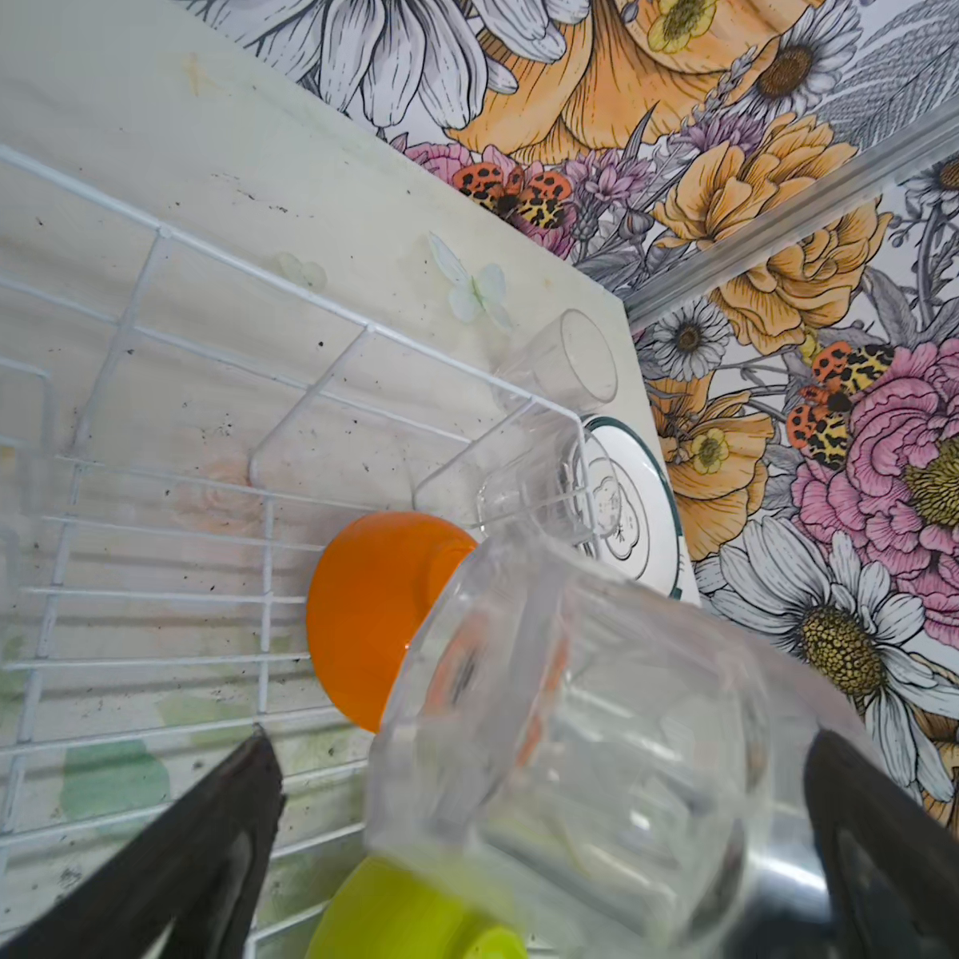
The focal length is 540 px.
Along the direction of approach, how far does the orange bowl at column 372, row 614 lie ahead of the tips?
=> The orange bowl at column 372, row 614 is 141 mm ahead.
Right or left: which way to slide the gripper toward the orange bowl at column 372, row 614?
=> I'd say left.
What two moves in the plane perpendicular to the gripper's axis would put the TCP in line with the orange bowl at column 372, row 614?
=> Move 81 mm to the left and 90 mm down.
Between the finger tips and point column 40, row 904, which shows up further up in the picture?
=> The finger tips are further up in the picture.
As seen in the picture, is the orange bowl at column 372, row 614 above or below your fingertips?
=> In the picture, the orange bowl at column 372, row 614 is above the fingertips.
